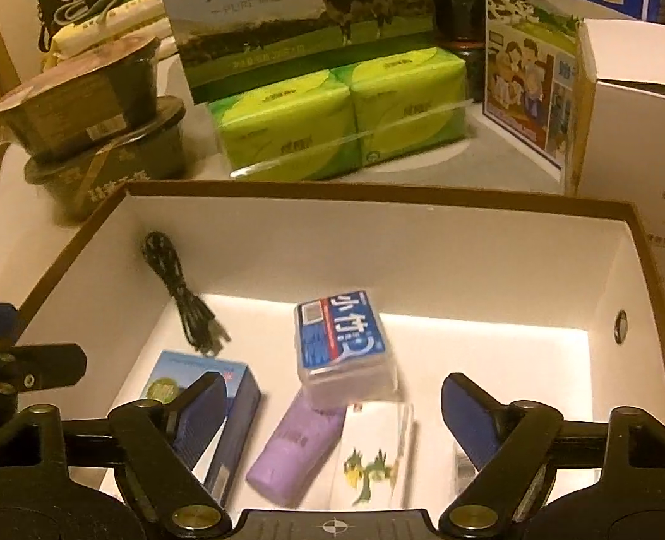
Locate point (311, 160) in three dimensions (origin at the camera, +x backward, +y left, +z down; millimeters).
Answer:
(-461, 21, -108)

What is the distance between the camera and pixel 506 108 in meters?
0.497

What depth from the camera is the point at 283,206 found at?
29.5cm

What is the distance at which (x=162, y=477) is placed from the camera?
6.7cm

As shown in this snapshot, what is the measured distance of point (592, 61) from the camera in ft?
0.749

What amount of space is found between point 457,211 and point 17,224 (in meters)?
0.562

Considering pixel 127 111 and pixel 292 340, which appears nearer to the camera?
pixel 292 340

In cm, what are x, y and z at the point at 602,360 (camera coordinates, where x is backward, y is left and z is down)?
(-26.5, -17.3, 5.8)

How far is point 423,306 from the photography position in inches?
13.01

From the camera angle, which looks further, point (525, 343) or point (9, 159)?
point (9, 159)

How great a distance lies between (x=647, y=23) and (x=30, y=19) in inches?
65.51

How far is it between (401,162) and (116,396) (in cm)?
35.9

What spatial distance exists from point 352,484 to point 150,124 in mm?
422

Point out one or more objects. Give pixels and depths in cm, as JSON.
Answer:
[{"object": "purple tube", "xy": [293, 446], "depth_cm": 26.0}]

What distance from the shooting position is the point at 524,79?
44.5cm

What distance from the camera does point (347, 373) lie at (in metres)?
0.264

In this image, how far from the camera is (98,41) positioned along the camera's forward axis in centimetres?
86.1

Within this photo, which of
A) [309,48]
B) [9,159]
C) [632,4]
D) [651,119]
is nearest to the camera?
[651,119]
